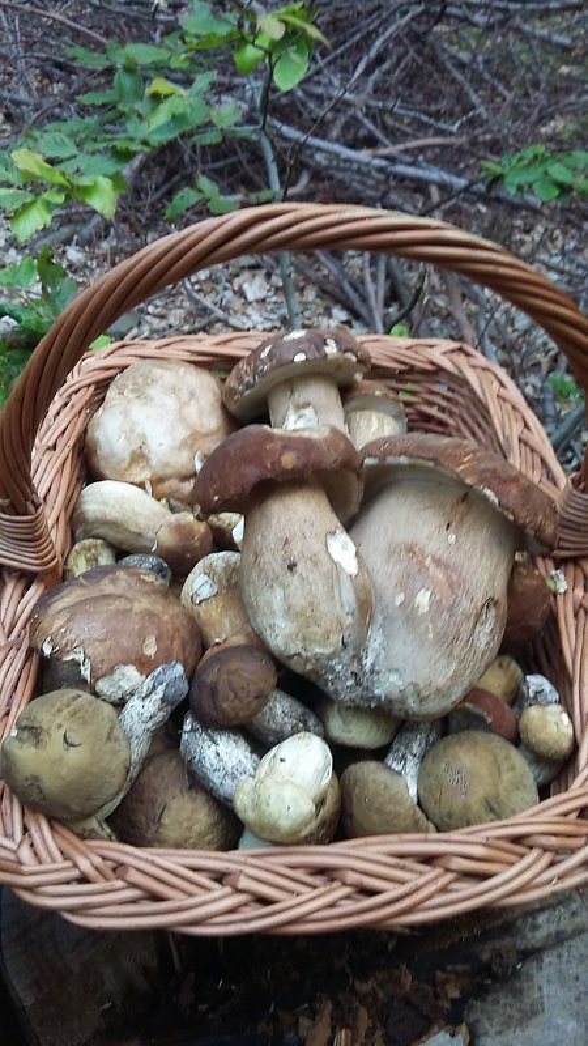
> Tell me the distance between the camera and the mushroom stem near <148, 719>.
24.6 inches
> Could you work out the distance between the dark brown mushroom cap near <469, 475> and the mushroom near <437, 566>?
2.2 inches
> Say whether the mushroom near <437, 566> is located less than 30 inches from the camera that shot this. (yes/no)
yes
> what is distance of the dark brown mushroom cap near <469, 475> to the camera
24.1 inches
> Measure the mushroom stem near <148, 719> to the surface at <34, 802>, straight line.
2.9 inches
